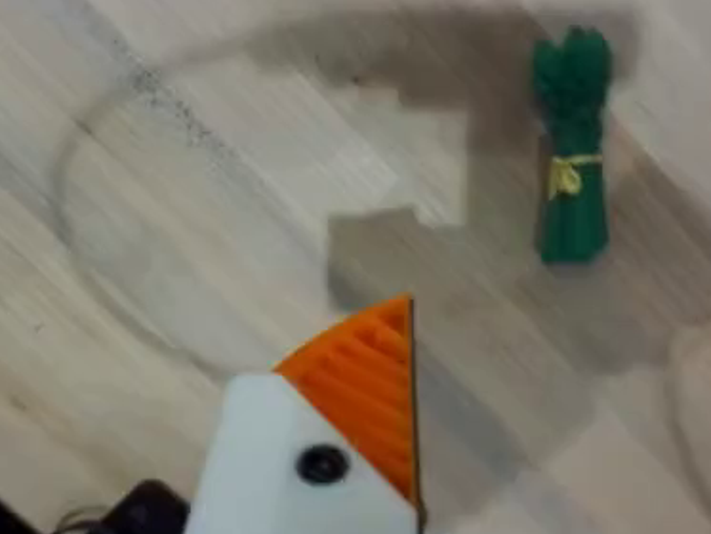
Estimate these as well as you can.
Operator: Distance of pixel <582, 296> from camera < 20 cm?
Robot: no
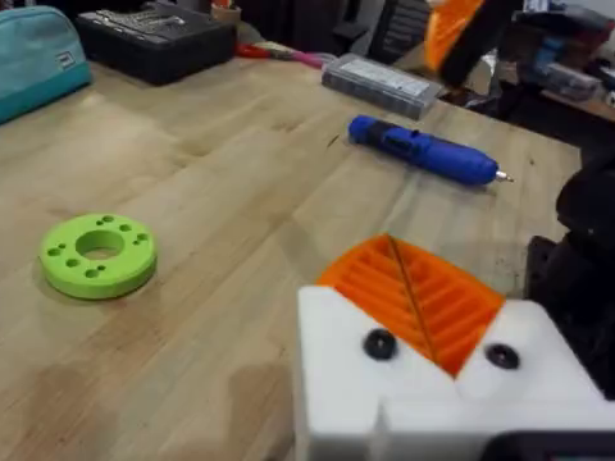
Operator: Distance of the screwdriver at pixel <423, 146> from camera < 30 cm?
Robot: no
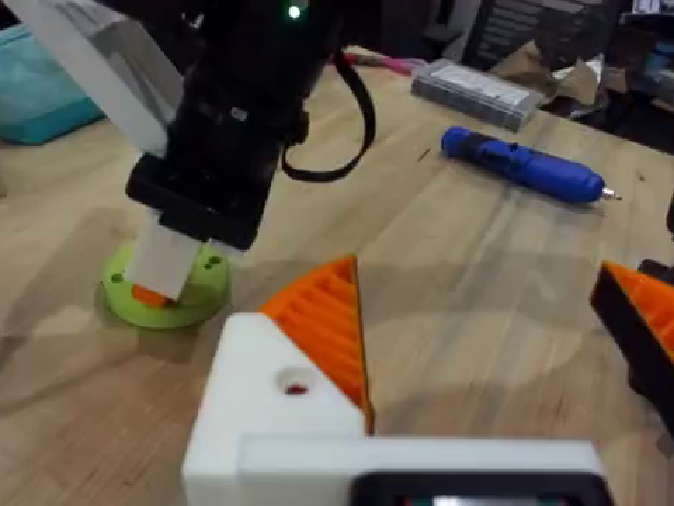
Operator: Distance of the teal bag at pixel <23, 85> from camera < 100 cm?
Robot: yes
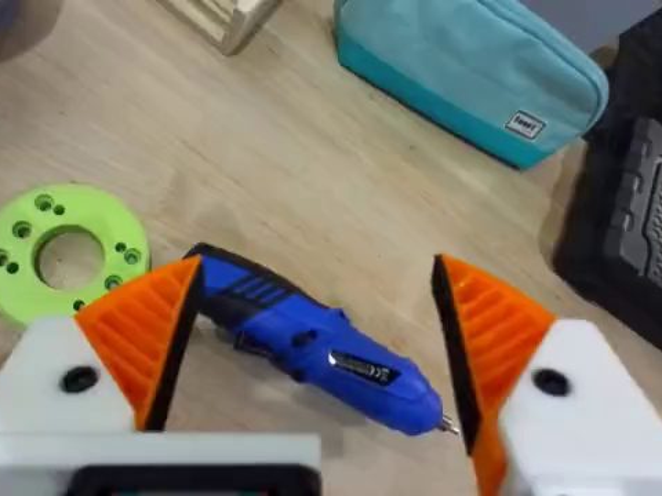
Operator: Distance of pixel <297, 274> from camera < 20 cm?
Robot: no
